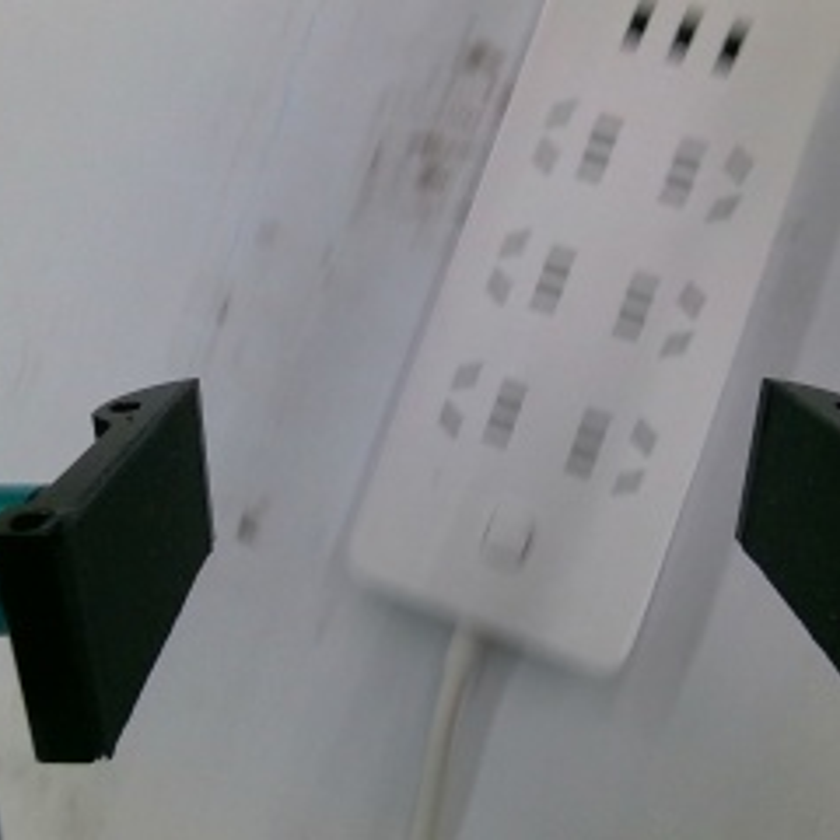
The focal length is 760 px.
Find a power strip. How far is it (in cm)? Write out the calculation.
Position in the image: (547, 432)
Endpoints: (461, 247), (736, 342)
Apparent size = √((736 - 461)² + (342 - 247)²) = 291 px
Physical size ≈ 8.4 cm
Depth = focal length × physical size / apparent size = 760 × 8.4 / 291 = 21.9 cm
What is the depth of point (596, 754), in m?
0.239
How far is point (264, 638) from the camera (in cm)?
25.7
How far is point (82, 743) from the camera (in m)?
0.076
